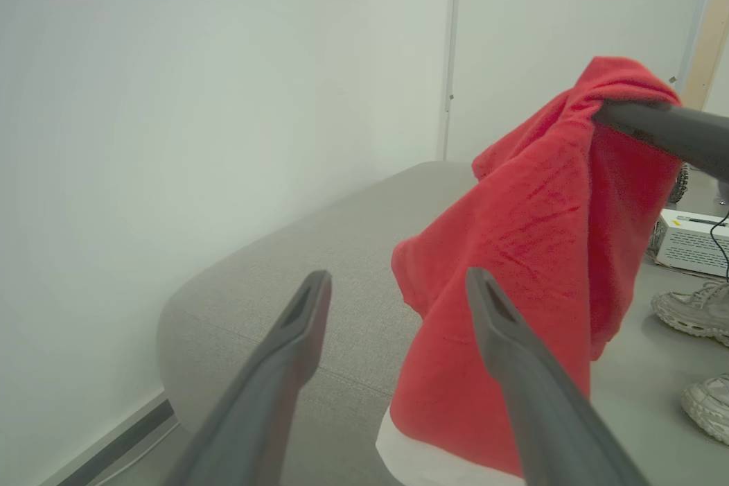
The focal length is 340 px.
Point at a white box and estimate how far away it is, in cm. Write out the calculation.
Position in the image: (699, 243)
Opposite edges: (690, 270), (703, 215)
Size in the image = √((703 − 690)² + (270 − 215)²) = 57 px
Real size ≈ 20.0 cm
Depth = focal length × real size ÷ size in the image = 340 × 20.0 ÷ 57 = 119.3 cm
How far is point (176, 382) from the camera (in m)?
0.478
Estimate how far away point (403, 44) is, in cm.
121.8
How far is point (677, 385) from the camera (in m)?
0.757
